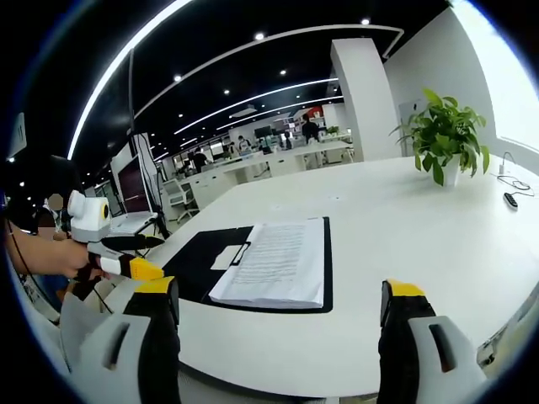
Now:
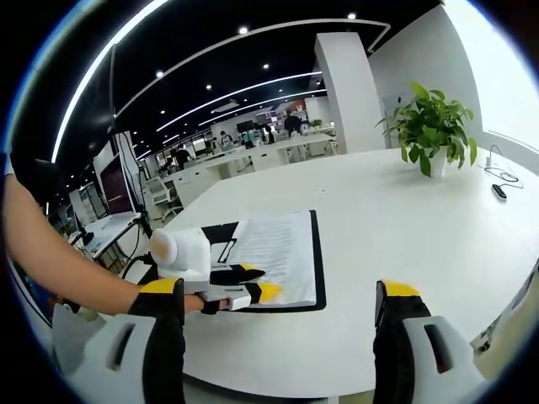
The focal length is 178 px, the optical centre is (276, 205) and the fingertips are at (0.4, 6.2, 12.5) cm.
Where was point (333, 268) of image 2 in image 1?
[343, 273]
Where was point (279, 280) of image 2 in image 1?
[288, 282]
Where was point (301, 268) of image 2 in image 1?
[310, 271]
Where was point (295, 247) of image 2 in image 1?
[306, 251]
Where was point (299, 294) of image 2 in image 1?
[307, 297]
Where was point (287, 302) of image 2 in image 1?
[295, 304]
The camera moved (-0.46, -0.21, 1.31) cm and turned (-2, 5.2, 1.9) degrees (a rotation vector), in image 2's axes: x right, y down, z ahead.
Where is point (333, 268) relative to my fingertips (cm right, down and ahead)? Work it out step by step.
Same point in image 1: (343, 273)
Lens distortion: small
Without the rotation = (343, 273) rotated by (2, -5.2, -1.9) degrees = (326, 262)
Shift in x = 326 - 333 = -7 px, too small to triangulate
Depth by eye ≈ 29.7 cm
Right of the camera ≈ 10.4 cm
Down from the camera ≈ 11.3 cm
Offset = (right, down, depth) - fingertips = (10.4, 11.3, 29.7) - (0.4, 6.2, 12.5) = (10.0, 5.1, 17.2) cm
Between the fingers? no
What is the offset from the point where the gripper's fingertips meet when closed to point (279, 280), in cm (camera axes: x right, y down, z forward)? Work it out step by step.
Same point in image 1: (288, 282)
Lens distortion: small
Without the rotation = (288, 282) rotated by (2, -5.2, -1.9) degrees = (274, 274)
Shift in y = 274 - 280 = -6 px, too small to triangulate
Depth by eye ≈ 28.7 cm
Right of the camera ≈ 0.4 cm
Down from the camera ≈ 12.9 cm
Offset = (right, down, depth) - fingertips = (0.4, 12.9, 28.7) - (0.4, 6.2, 12.5) = (0.0, 6.7, 16.2) cm
Between the fingers? no
